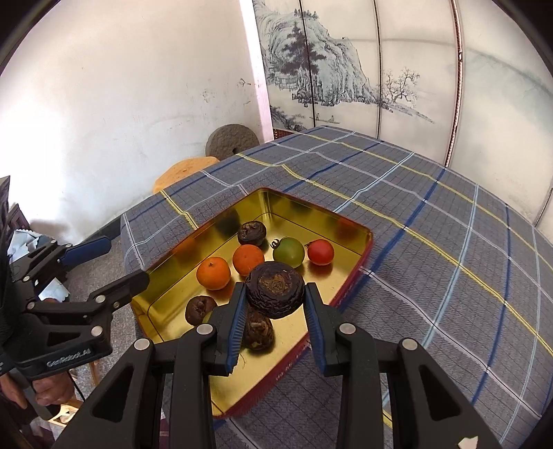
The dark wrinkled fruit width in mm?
Close to 33mm.
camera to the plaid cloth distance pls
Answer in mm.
Somewhere near 205mm.
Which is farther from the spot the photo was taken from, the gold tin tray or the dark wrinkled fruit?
The gold tin tray is further away.
